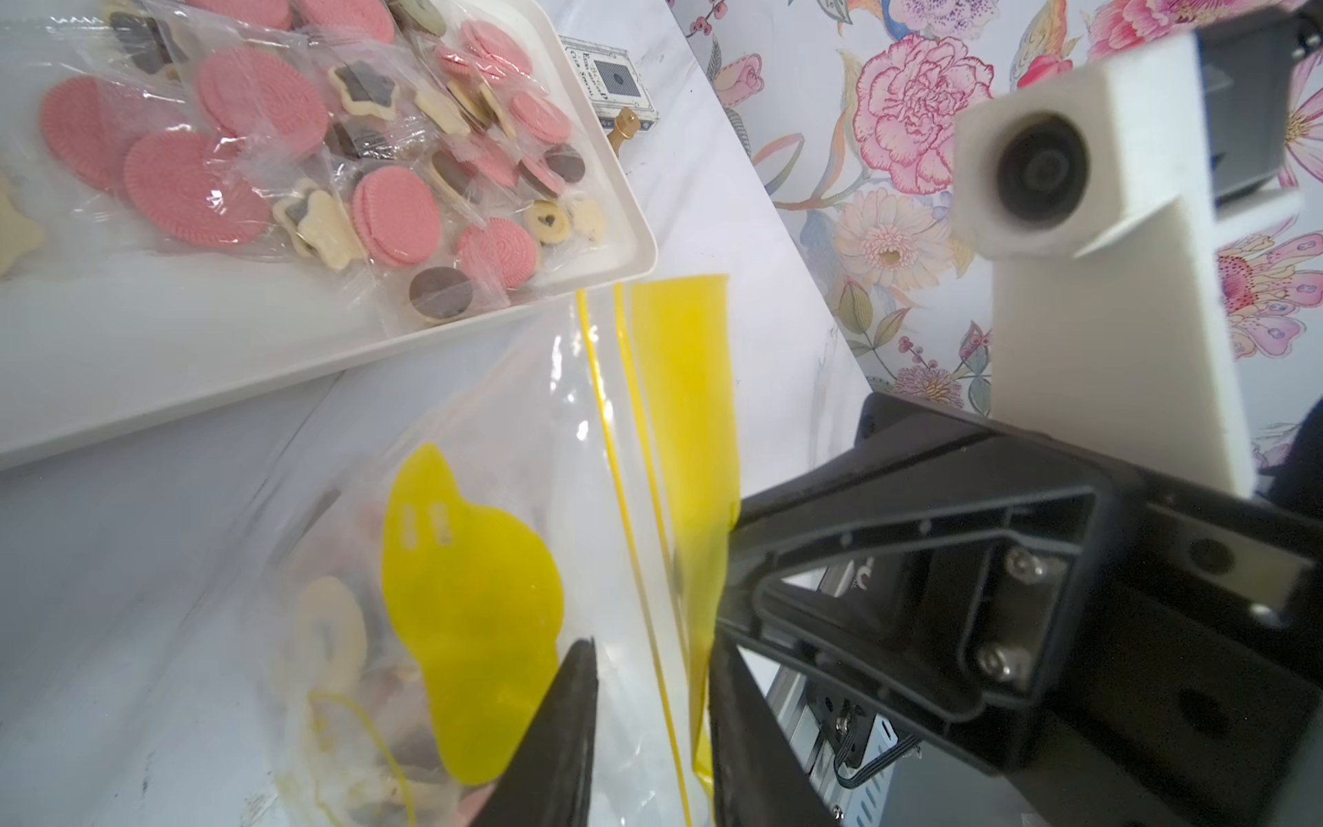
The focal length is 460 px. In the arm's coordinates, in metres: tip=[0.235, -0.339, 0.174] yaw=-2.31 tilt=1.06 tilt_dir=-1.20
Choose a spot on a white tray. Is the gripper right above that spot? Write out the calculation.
White tray: pixel (140, 342)
Where the gripper would land: (436, 645)
Gap right in the image ≈ -0.126 m
Gap up in the image ≈ 0.099 m
Image right, in the arm's axes = (cos(yaw), sin(yaw)) = (cos(-2.31), sin(-2.31)) = (-0.674, -0.739)
Image up, in the arm's axes = (-sin(yaw), cos(yaw)) = (0.739, -0.674)
Move = gap right × image right + gap up × image up = -0.126 × (-0.674, -0.739) + 0.099 × (0.739, -0.674) = (0.158, 0.026) m
New position = tip + move = (0.235, -0.339) + (0.158, 0.026) = (0.393, -0.313) m
Length of the move = √(0.158² + 0.026²) = 0.160 m
Lined up (within 0.02 m)? 0.160 ≥ 0.02, so no
